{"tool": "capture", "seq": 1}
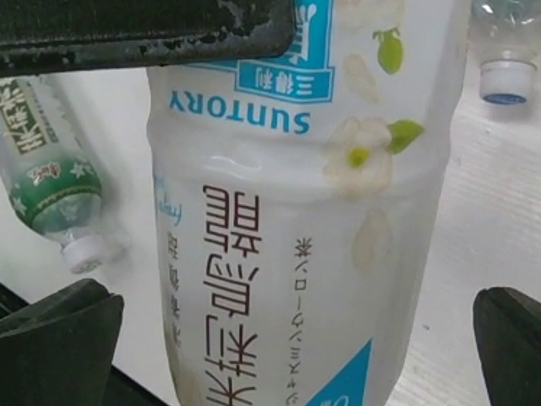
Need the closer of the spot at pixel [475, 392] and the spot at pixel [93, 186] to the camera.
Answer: spot at pixel [475, 392]
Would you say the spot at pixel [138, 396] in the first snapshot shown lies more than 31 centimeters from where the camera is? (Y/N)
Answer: Y
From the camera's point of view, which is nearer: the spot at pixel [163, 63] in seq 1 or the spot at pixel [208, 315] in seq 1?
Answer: spot at pixel [163, 63] in seq 1
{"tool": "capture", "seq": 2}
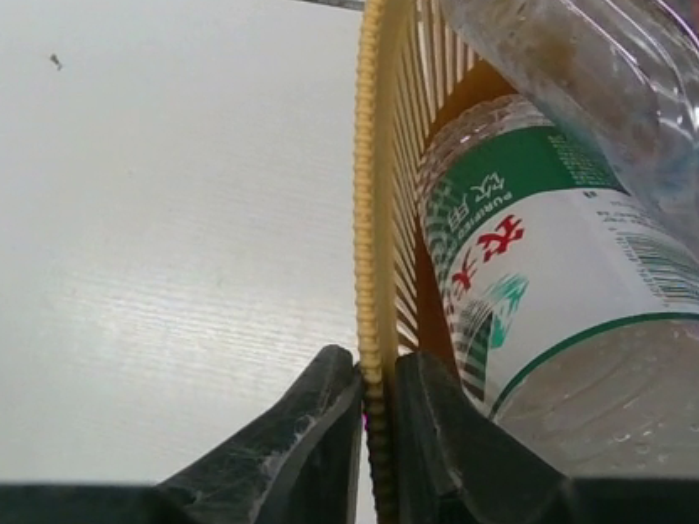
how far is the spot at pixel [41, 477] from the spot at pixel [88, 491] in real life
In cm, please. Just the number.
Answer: 45.7
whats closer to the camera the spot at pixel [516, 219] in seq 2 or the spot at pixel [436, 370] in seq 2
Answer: spot at pixel [436, 370] in seq 2
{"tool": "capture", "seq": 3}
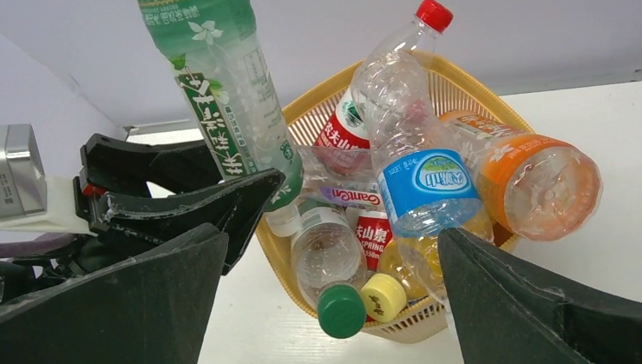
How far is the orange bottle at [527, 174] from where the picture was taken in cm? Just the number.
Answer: 21.3
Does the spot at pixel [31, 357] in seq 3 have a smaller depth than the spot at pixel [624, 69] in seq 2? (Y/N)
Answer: Y
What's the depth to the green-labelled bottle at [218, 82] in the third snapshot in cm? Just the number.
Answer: 23.8
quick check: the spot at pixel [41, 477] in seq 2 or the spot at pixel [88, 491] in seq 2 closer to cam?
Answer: spot at pixel [88, 491] in seq 2
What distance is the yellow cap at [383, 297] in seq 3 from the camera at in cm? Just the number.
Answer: 25.5
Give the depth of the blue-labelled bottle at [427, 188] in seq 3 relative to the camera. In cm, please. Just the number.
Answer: 24.1
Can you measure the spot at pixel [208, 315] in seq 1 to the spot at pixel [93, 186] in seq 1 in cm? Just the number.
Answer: 36.3
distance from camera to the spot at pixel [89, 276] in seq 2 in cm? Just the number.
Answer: 45.7
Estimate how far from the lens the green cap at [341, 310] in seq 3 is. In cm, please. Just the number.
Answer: 24.3
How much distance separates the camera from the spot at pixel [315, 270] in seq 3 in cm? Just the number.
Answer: 31.1
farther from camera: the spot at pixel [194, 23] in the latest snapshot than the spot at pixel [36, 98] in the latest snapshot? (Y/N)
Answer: N
